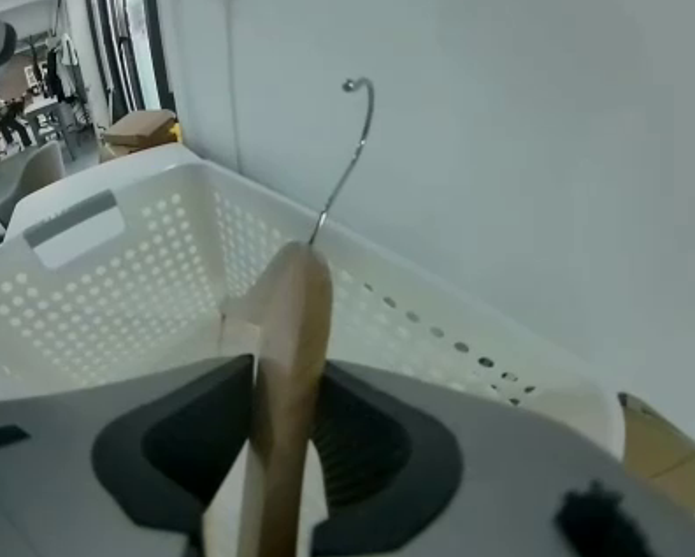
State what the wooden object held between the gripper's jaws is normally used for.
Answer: Hanging up clothes.
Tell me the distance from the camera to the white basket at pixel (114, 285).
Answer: 19.5 cm
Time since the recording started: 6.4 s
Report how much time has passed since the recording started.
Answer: 6.4 seconds have passed since the recording started.
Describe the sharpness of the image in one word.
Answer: Blurry
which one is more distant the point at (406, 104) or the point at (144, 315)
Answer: The point at (406, 104)
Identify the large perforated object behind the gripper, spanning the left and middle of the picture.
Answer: It is a white plastic laundry basket with holes in its sides.
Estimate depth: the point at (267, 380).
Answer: 9.8 cm
